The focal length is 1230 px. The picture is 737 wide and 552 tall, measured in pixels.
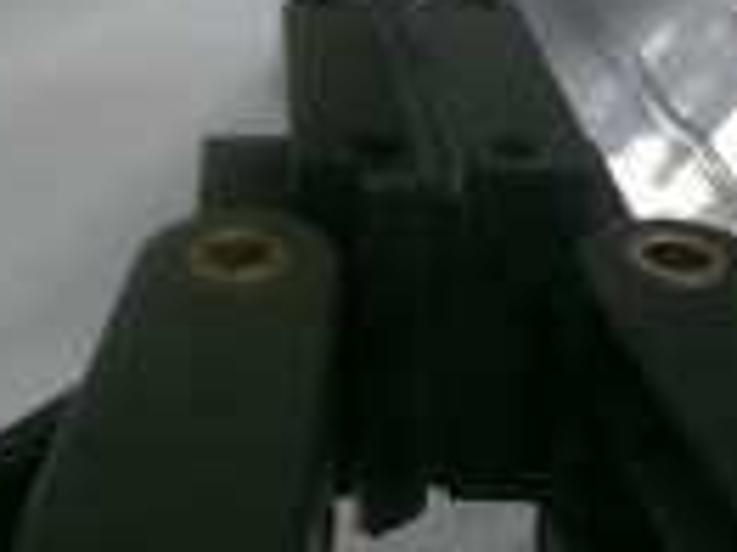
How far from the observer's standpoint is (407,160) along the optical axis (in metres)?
0.09

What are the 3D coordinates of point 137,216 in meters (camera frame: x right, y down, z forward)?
(-0.028, -0.007, 0.145)

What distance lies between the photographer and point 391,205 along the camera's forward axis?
88 millimetres

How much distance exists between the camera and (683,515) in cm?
6.9

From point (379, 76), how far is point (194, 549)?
0.05 meters

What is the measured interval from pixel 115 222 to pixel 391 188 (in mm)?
65

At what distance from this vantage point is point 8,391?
13.5cm

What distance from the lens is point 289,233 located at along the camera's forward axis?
8.4cm

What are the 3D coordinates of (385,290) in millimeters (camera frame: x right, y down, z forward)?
(1, 1, 89)

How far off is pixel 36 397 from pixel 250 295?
2.59 inches

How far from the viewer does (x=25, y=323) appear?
0.14 metres

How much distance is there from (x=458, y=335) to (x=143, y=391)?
0.03 m

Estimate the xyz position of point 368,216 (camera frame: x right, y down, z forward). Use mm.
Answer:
(0, -4, 88)

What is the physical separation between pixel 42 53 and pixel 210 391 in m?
0.10

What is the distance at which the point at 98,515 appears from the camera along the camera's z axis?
61 mm

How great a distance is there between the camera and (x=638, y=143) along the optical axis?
0.507ft

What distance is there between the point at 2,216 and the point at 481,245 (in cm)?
7.5

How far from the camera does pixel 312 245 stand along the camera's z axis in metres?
0.08
